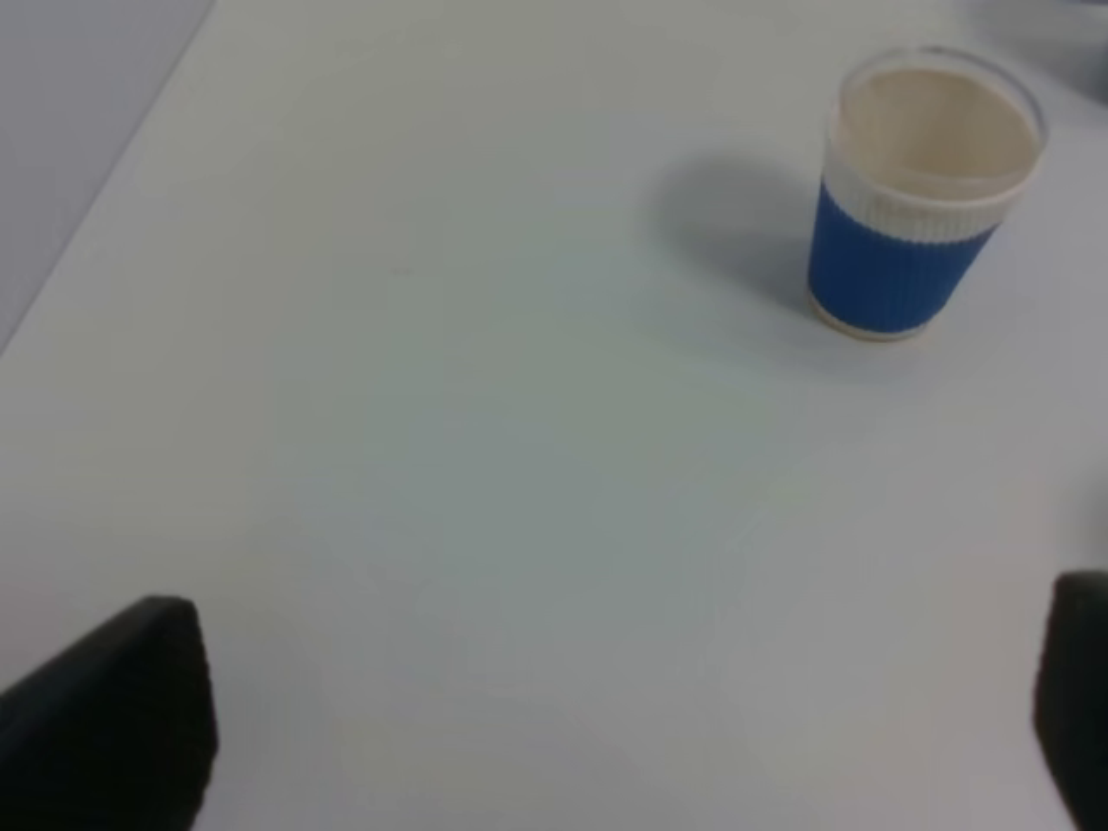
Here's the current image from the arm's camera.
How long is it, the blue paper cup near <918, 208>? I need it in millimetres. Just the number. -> 107
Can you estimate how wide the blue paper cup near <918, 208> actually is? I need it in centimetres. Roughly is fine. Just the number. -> 6
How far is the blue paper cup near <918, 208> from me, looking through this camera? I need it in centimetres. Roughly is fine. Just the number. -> 35
